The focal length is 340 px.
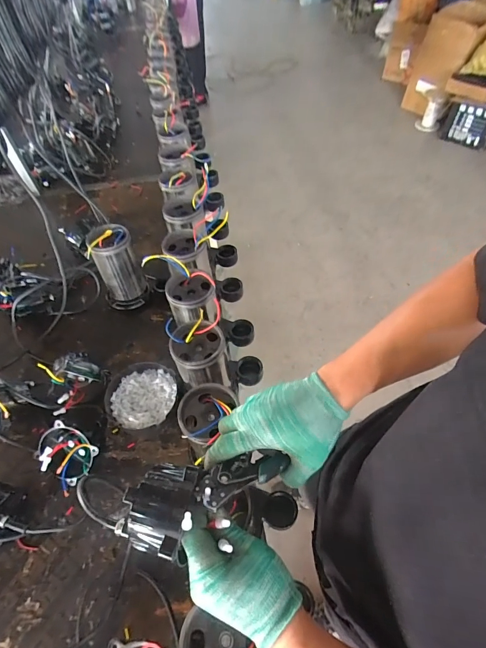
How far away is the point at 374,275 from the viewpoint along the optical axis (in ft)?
6.844

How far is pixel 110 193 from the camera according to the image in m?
1.167

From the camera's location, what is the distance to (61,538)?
20.56 inches

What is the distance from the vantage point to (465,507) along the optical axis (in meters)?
0.221

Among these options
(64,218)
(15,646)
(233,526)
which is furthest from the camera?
(64,218)

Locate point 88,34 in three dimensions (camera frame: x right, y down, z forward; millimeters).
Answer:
(-843, -1536, 1979)

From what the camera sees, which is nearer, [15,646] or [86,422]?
[15,646]

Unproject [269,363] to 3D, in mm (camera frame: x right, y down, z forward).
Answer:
(124, 208, 1644)

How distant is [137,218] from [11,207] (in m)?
0.437

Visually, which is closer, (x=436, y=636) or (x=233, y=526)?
(x=436, y=636)

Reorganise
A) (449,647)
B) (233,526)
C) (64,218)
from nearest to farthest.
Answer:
(449,647), (233,526), (64,218)

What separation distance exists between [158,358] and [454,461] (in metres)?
0.625

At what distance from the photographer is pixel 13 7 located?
845 millimetres

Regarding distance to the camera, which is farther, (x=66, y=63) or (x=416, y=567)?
(x=66, y=63)

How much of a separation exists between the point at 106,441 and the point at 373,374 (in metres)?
0.515

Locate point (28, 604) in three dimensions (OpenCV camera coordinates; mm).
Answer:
(-333, 435, 464)

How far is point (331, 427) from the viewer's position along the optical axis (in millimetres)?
351

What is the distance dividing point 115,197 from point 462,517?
1.221 m

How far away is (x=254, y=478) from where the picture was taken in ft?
1.125

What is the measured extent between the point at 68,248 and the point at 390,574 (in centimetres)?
101.2

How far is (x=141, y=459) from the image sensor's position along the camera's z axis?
604 mm

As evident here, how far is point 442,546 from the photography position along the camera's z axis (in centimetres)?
23.3

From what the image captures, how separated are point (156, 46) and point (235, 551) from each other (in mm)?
1772
